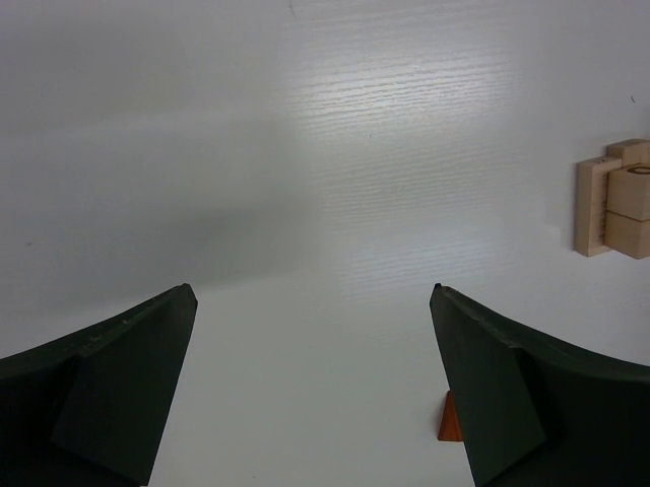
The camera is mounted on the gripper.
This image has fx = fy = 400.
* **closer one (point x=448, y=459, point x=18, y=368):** point x=18, y=368
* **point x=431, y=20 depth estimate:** 24.0cm
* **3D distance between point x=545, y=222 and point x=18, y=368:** 33.1cm
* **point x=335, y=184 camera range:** 26.5cm
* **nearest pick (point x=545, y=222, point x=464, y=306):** point x=464, y=306
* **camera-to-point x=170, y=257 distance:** 26.0cm
